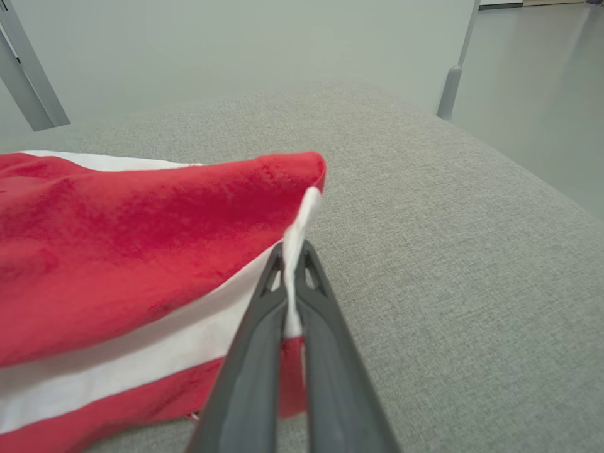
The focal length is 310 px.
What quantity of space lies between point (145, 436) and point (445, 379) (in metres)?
0.13

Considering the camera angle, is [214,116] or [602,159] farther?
[602,159]

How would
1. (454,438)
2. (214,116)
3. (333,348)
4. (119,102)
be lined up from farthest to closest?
(119,102)
(214,116)
(454,438)
(333,348)

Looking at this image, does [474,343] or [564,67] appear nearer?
[474,343]

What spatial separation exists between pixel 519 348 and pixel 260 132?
25.6 cm

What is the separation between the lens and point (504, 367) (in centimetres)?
15.1

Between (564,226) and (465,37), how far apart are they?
0.79m

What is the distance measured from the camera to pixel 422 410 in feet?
0.45

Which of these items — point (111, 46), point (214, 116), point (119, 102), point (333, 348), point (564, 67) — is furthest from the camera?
point (564, 67)

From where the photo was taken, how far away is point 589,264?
20.0 centimetres

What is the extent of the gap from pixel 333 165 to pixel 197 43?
0.51m

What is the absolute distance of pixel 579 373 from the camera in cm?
15.3

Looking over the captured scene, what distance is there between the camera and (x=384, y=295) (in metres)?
0.17

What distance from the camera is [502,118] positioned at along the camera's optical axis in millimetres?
1208

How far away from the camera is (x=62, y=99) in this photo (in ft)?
1.85

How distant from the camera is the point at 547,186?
26.6cm

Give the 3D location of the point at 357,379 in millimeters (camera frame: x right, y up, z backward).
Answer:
(11, -30, -61)

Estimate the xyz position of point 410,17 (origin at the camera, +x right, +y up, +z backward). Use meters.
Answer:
(0.250, 0.480, -0.718)

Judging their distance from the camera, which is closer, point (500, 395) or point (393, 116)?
point (500, 395)

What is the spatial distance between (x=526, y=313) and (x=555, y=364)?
0.03m

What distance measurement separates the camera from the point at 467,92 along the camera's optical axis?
139.1 cm

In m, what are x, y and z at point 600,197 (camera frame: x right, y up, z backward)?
(0.817, 0.080, -0.872)

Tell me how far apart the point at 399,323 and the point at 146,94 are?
2.187 feet
